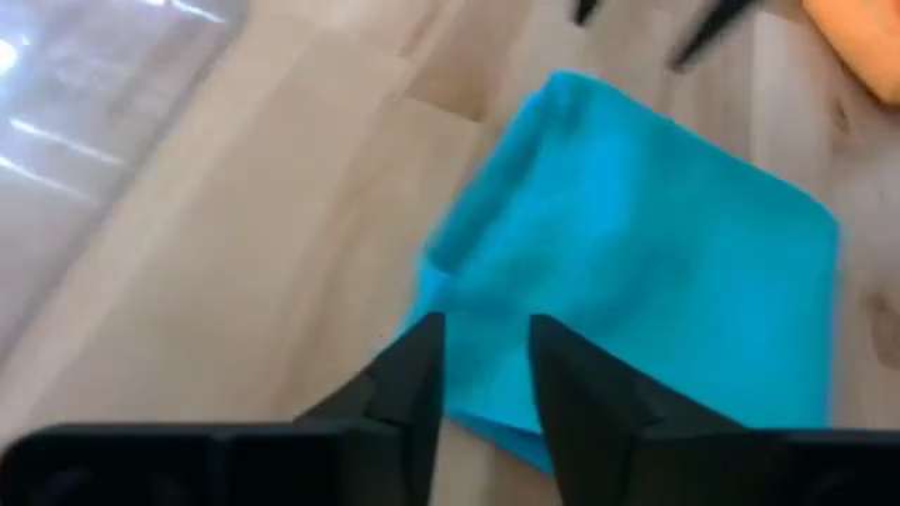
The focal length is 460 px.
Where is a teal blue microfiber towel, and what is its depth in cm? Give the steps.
Pixel: (616, 231)
Edges: (451, 209), (826, 414)
Size in the image = sqrt((826 - 451)^2 + (414 - 209)^2) = 427 px
Actual size: about 15.9 cm
Distance = focal length * actual size / size in the image = 460 * 15.9 / 427 = 17.1 cm
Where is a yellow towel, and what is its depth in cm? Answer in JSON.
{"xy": [858, 23], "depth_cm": 26.1}
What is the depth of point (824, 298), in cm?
18.6
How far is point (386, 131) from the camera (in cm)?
19.3
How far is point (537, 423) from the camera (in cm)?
14.6
